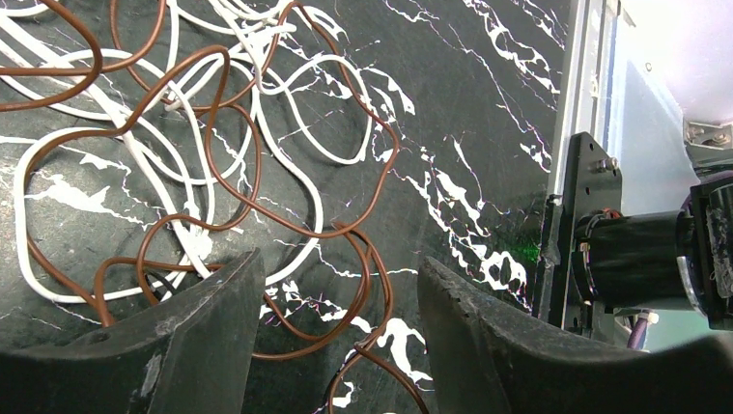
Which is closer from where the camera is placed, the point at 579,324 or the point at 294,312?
the point at 294,312

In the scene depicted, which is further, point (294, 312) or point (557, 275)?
point (557, 275)

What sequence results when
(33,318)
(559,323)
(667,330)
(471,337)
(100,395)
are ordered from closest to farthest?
1. (100,395)
2. (471,337)
3. (33,318)
4. (559,323)
5. (667,330)

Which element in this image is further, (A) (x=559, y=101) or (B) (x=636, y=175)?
(B) (x=636, y=175)

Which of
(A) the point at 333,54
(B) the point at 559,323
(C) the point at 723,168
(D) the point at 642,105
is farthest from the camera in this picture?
(C) the point at 723,168

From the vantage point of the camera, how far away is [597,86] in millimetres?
383

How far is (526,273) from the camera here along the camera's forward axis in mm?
263

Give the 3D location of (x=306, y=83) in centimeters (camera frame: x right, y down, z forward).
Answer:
(-2.6, -5.4, 18.1)

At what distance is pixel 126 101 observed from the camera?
0.13 meters

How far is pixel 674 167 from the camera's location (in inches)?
18.76

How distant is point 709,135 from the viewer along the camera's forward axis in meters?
0.53

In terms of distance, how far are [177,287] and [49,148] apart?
5.6 centimetres

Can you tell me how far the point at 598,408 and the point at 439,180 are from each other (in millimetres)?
180

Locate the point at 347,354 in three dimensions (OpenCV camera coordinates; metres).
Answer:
(-0.008, 0.061, 0.171)

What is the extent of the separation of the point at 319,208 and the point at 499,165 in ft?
0.46

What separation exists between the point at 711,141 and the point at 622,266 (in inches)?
15.03

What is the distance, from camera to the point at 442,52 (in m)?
0.25

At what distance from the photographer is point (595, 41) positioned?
0.40 m

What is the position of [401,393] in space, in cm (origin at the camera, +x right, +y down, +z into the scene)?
(1.5, 8.3, 18.5)

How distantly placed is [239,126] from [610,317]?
0.946 feet

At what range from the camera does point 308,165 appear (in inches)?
6.90

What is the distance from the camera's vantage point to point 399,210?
20.4 centimetres

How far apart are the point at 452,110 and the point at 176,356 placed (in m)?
0.21
